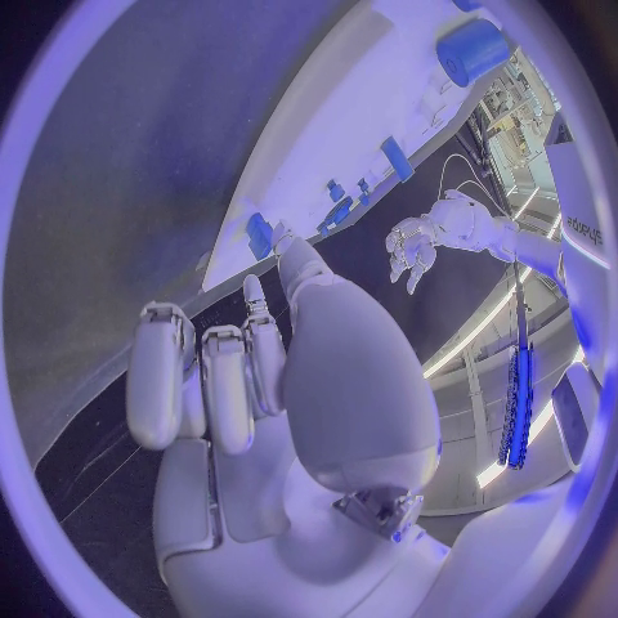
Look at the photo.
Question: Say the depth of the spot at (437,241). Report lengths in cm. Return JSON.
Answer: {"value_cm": 32.7}

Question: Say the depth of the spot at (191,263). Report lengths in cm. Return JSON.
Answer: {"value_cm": 12.0}

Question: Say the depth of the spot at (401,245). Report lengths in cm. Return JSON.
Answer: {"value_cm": 35.2}

